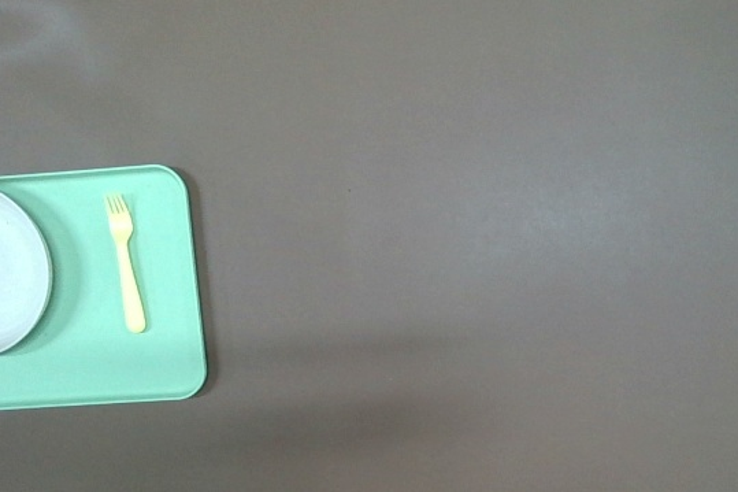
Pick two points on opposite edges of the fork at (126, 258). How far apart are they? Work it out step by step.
Physical span: about 15.8 cm
Edges: (115, 193), (139, 332)
Apparent span = sqrt((139 - 115)^2 + (332 - 193)^2) = 141 px
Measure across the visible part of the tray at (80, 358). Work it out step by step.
Physical span: about 26.6 cm
Edges: (90, 170), (104, 402)
Apparent span = sqrt((104 - 90)^2 + (402 - 170)^2) = 232 px
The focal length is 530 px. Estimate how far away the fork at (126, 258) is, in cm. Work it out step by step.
Depth = focal length * physical span / apparent span = 530 * 15.8 / 141 = 59.4 cm
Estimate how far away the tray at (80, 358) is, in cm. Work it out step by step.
Depth = focal length * physical span / apparent span = 530 * 26.6 / 232 = 60.8 cm
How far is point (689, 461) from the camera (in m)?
0.60
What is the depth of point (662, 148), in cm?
56.4
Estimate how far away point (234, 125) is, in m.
0.58
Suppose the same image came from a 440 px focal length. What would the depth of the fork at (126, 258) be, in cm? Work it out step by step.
Depth = focal length * physical span / apparent span = 440 * 15.8 / 141 = 49.3 cm
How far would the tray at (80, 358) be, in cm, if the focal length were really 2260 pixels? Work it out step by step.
Depth = focal length * physical span / apparent span = 2260 * 26.6 / 232 = 259.1 cm
